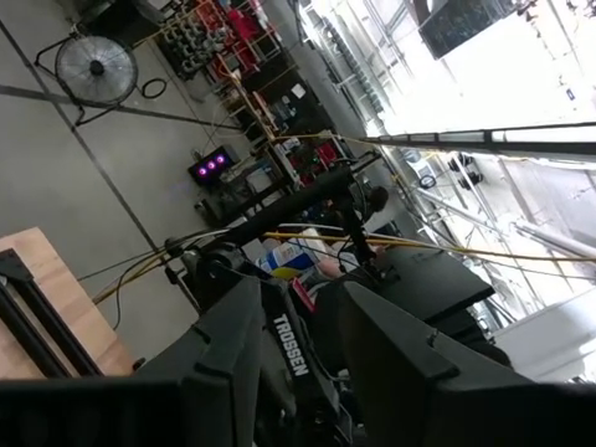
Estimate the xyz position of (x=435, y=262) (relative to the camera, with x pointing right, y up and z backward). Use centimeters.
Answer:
(34.6, -10.0, -104.6)

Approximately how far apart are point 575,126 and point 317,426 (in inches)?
76.24

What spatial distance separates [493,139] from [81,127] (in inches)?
110.03

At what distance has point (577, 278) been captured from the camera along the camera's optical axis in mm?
4275

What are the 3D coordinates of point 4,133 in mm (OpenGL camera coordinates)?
(-1555, 478, -2007)

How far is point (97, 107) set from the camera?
2.940m

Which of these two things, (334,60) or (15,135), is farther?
(334,60)

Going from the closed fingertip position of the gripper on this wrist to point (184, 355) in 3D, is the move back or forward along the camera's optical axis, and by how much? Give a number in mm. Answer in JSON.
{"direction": "back", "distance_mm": 47}

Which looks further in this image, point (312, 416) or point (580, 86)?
point (580, 86)

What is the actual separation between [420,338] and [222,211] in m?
3.828

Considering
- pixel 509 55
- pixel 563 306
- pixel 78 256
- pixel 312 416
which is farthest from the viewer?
pixel 563 306

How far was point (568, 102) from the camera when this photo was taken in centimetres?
269.7

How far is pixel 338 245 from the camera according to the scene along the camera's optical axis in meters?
1.224

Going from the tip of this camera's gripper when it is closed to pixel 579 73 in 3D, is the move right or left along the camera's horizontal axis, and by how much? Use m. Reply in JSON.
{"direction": "right", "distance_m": 1.713}

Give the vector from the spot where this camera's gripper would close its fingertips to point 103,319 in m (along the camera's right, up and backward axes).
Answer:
(-0.366, -0.160, -0.614)

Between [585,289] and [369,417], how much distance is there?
503.5 cm

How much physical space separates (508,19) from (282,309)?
9.940 feet

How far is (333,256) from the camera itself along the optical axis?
122.8 cm

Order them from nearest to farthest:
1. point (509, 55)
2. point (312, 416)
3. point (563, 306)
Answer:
point (312, 416) → point (509, 55) → point (563, 306)

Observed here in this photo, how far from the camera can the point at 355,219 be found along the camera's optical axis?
1.015m

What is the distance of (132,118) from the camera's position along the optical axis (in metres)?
3.575

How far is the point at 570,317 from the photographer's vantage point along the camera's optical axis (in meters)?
4.022

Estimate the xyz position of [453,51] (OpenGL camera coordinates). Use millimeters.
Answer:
(1390, 1544, -3710)

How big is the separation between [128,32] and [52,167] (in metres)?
1.854

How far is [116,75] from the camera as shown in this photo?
8.707 ft

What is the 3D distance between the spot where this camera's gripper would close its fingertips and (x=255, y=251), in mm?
1162
